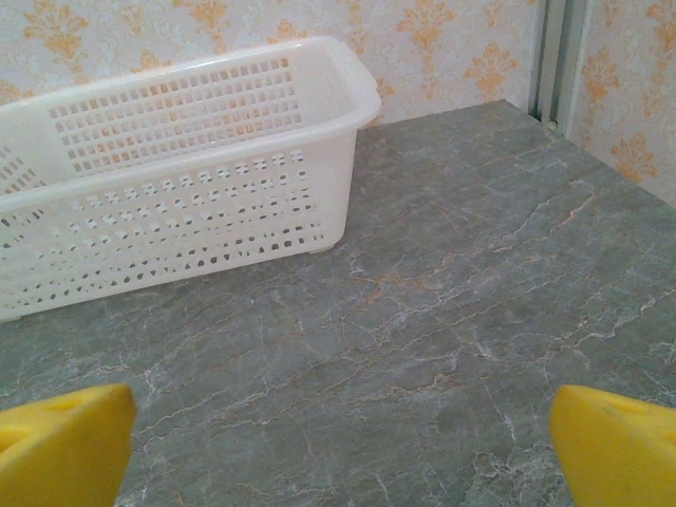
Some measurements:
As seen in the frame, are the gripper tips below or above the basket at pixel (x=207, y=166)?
Below.

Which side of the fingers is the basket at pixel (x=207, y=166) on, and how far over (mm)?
Left by 70 millimetres.

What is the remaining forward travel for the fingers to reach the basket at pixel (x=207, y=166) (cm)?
About 14.3 centimetres.

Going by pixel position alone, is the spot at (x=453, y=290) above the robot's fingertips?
Yes.

